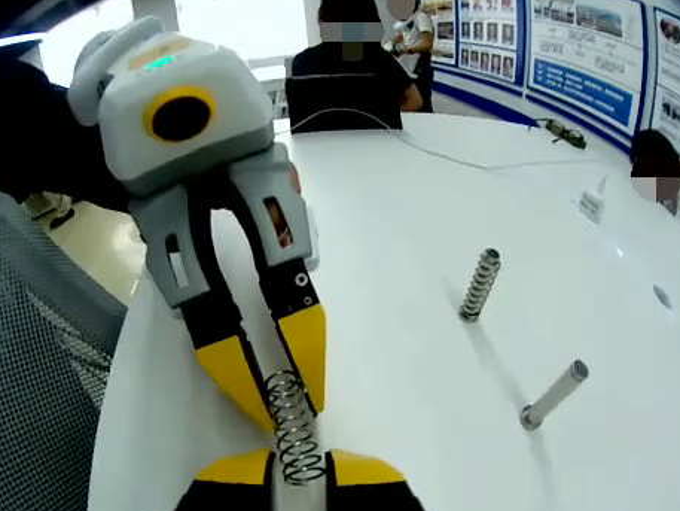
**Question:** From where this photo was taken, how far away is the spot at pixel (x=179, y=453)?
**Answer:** Depth: 13.2 cm.

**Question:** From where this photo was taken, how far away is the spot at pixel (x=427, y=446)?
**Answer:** Depth: 14.3 cm.

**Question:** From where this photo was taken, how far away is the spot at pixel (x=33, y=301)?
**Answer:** Depth: 15.2 cm.

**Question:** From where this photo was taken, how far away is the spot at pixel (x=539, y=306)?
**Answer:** Depth: 22.6 cm.

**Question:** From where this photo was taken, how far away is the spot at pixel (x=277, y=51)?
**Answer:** Depth: 374.1 cm.

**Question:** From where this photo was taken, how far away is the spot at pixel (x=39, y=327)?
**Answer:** Depth: 14.8 cm.

